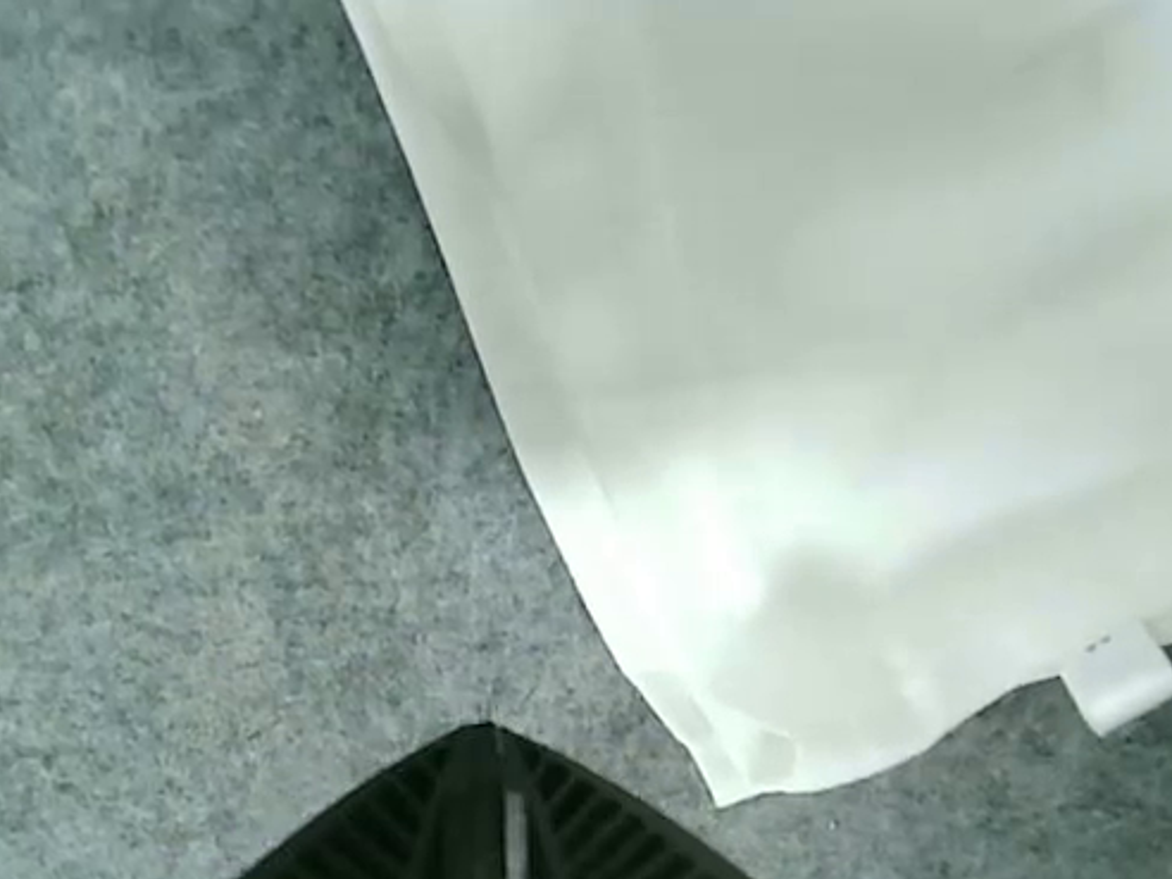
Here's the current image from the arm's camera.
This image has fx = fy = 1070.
The physical width of the small tag comes out to 1.6 cm.
